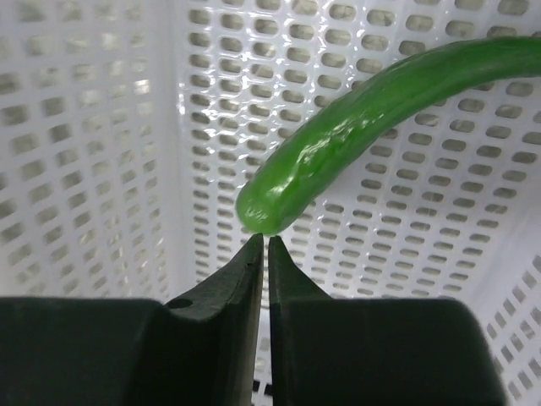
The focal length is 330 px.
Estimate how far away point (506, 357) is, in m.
0.180
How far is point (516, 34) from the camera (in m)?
0.129
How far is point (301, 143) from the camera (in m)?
0.140
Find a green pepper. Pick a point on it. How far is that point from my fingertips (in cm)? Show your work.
Where the fingertips would meet: at (264, 242), depth ≈ 14.9 cm
Green pepper: at (308, 161), depth ≈ 13.8 cm
Ahead = object depth − fingertip depth = 13.8 − 14.9 = -1.1 cm
Right of the fingertips ≈ 1.9 cm
Down from the fingertips ≈ -3.5 cm
Distance = √(ahead² + right² + down²) = √((-1.1)² + 1.9² + (-3.5)²) = 4.1 cm
